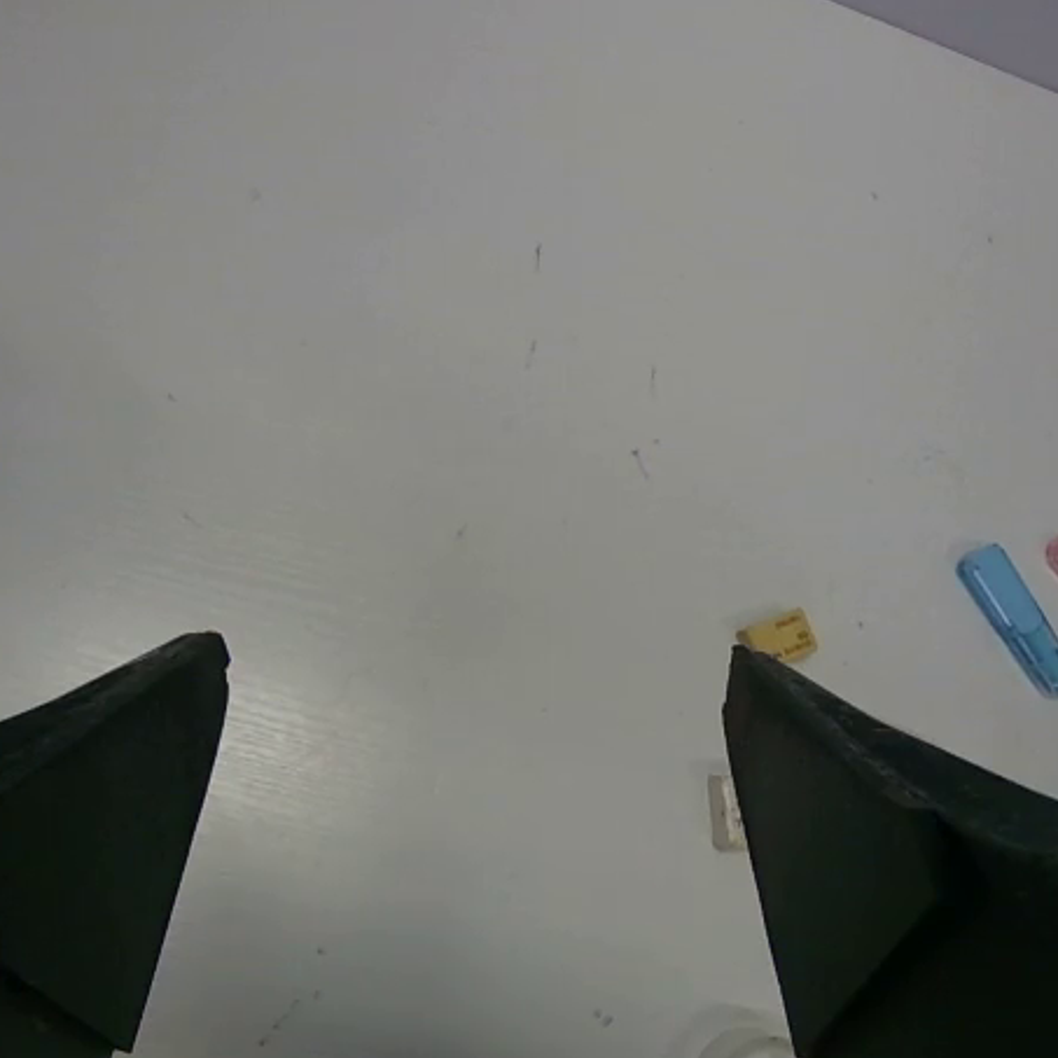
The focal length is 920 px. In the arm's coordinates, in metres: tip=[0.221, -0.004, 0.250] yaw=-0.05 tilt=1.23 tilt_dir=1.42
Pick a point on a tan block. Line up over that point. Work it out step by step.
Tan block: at (776, 634)
Where the gripper would land: (337, 789)
Offset right in the image ≈ 0.197 m
Offset up in the image ≈ 0.075 m
Image right, in the arm's axes = (cos(yaw), sin(yaw)) = (cos(-0.05), sin(-0.05)) = (0.999, -0.050)
Image up, in the arm's axes = (-sin(yaw), cos(yaw)) = (0.050, 0.999)
Move = offset right × image right + offset up × image up = 0.197 × (0.999, -0.050) + 0.075 × (0.050, 0.999) = (0.201, 0.065) m
Target = tip + move = (0.221, -0.004) + (0.201, 0.065) = (0.422, 0.061) m
Length of the move = √(0.201² + 0.065²) = 0.211 m
Lined up to begin with (within 0.02 m)? 0.211 ≥ 0.02, so no
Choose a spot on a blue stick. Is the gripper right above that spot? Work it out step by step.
Blue stick: at (1017, 620)
Where the gripper would land: (337, 789)
Offset right in the image ≈ 0.335 m
Offset up in the image ≈ 0.091 m
Image right, in the arm's axes = (cos(yaw), sin(yaw)) = (cos(-0.05), sin(-0.05)) = (0.999, -0.050)
Image up, in the arm's axes = (-sin(yaw), cos(yaw)) = (0.050, 0.999)
Move = offset right × image right + offset up × image up = 0.335 × (0.999, -0.050) + 0.091 × (0.050, 0.999) = (0.339, 0.074) m
Target = tip + move = (0.221, -0.004) + (0.339, 0.074) = (0.560, 0.070) m
Length of the move = √(0.339² + 0.074²) = 0.347 m
Lined up (within 0.02 m)? 0.347 ≥ 0.02, so no
